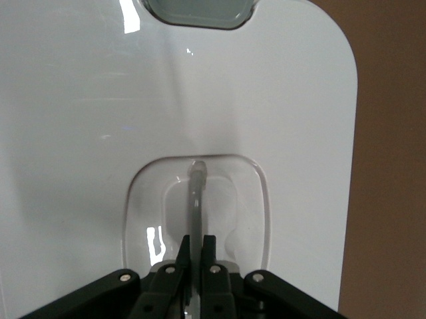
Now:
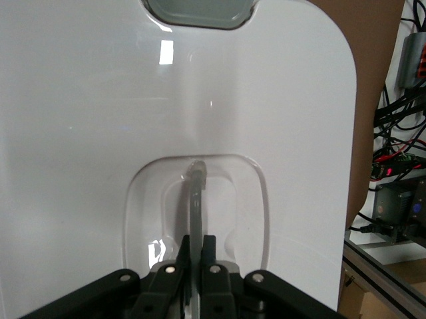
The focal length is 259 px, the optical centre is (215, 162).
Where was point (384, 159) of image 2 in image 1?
out of view
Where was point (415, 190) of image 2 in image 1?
out of view
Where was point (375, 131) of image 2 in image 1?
out of view
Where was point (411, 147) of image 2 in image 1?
out of view
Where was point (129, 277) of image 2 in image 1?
on the gripper
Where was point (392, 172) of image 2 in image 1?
out of view
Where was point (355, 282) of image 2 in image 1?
out of view
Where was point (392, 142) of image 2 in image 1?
out of view
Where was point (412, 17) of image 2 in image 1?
out of view
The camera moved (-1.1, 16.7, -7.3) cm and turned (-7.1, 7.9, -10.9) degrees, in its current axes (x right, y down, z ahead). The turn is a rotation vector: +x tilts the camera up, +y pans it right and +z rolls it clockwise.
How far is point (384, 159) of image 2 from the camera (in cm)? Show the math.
Match in image 1: out of view, so can't triangulate
Estimated depth ≈ 51.9 cm
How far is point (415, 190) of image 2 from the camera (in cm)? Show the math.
Match in image 1: out of view, so can't triangulate
Estimated depth ≈ 50.4 cm
